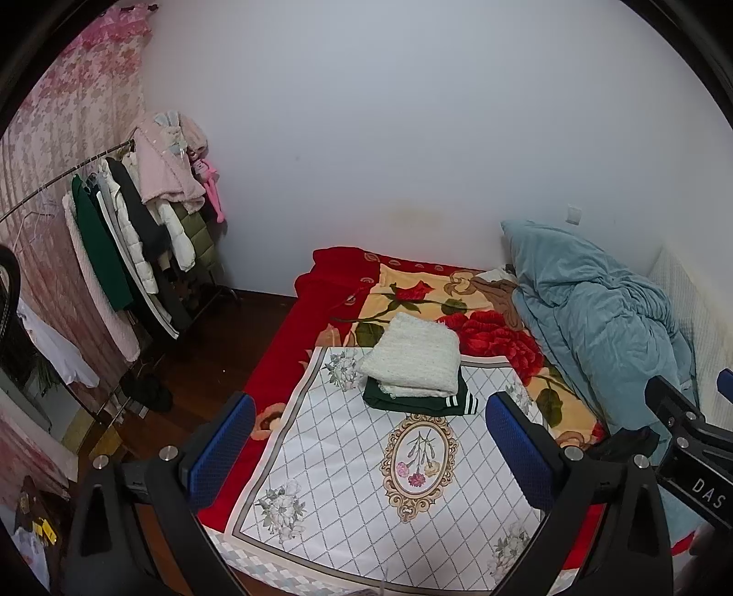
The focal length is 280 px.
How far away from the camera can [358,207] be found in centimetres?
138.1

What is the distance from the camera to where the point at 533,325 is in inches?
40.97

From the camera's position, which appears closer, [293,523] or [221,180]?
[293,523]

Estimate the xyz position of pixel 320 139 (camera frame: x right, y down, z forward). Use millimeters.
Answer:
(-243, -827, 1188)

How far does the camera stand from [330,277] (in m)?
1.347

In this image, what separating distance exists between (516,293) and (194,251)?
5.185 ft

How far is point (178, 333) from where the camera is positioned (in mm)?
1255

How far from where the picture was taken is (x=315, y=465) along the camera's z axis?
0.669m

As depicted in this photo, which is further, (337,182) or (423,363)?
(337,182)

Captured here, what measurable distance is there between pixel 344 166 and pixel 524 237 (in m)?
0.910

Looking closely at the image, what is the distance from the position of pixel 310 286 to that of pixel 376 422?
73.2 cm

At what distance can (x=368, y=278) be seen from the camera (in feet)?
4.455

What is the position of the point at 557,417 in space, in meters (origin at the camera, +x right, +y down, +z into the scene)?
(0.671, 0.395, 0.775)

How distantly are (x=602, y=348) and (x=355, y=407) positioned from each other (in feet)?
2.871

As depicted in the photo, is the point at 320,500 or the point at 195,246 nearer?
the point at 320,500

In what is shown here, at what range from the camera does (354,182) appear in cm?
130.0

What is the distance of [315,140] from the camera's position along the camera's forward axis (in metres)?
1.196
